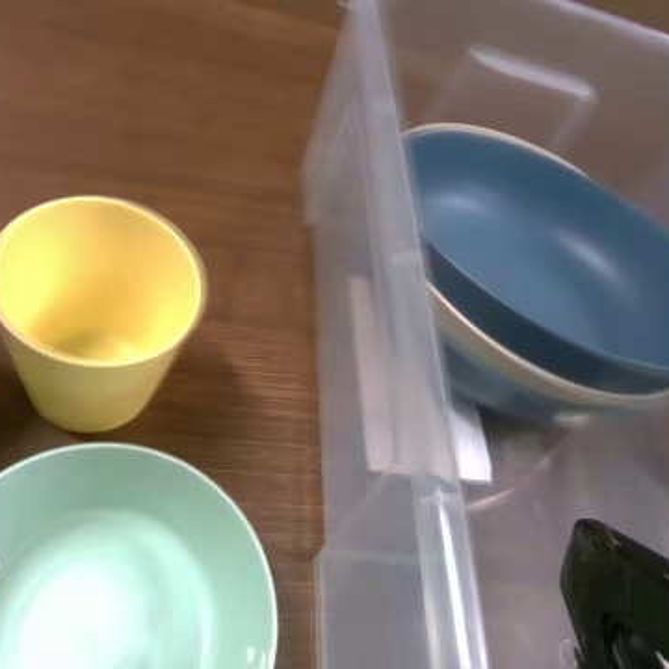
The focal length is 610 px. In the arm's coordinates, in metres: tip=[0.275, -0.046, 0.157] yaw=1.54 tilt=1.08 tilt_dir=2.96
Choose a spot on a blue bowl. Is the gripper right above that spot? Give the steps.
Blue bowl: pixel (560, 268)
Going straight down, the gripper lands at: (151, 664)
Gap right in the image ≈ 0.230 m
Gap up in the image ≈ 0.234 m
Image right, in the arm's axes = (cos(yaw), sin(yaw)) = (cos(1.54), sin(1.54)) = (0.031, 1.000)
Image up, in the arm's axes = (-sin(yaw), cos(yaw)) = (-1.000, 0.031)
Move = gap right × image right + gap up × image up = 0.230 × (0.031, 1.000) + 0.234 × (-1.000, 0.031) = (-0.227, 0.237) m
Target = tip + move = (0.275, -0.046) + (-0.227, 0.237) = (0.048, 0.191) m
Length of the move = √((-0.227)² + 0.237²) = 0.328 m
Lined up (within 0.02 m)? 0.328 ≥ 0.02, so no
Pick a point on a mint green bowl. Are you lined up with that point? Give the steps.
Mint green bowl: pixel (131, 588)
Going straight down, the gripper lands at: (151, 664)
Gap right in the image ≈ -0.012 m
Gap up in the image ≈ 0.028 m
Image right, in the arm's axes = (cos(yaw), sin(yaw)) = (cos(1.54), sin(1.54)) = (0.031, 1.000)
Image up, in the arm's axes = (-sin(yaw), cos(yaw)) = (-1.000, 0.031)
Move = gap right × image right + gap up × image up = -0.012 × (0.031, 1.000) + 0.028 × (-1.000, 0.031) = (-0.028, -0.011) m
Target = tip + move = (0.275, -0.046) + (-0.028, -0.011) = (0.247, -0.057) m
Length of the move = √((-0.028)² + (-0.011)²) = 0.030 m
Lined up (within 0.02 m)? 0.030 ≥ 0.02, so no
